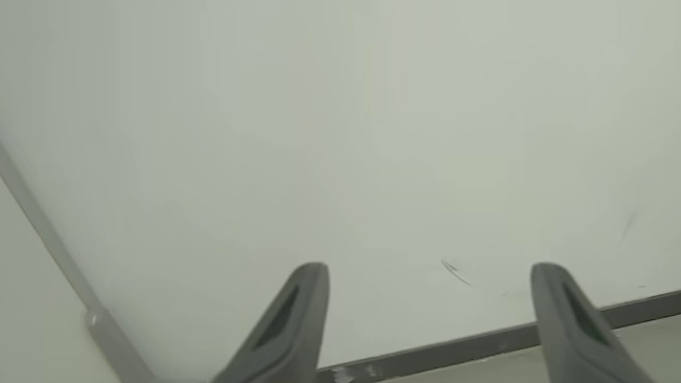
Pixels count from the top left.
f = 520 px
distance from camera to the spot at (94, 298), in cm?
78.1 cm
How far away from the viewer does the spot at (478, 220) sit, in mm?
698 mm
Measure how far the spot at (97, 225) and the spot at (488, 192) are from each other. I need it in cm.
52.4 cm
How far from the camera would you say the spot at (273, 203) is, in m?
0.711 m
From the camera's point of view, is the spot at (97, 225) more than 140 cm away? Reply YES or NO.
NO
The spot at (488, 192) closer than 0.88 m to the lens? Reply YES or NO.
YES
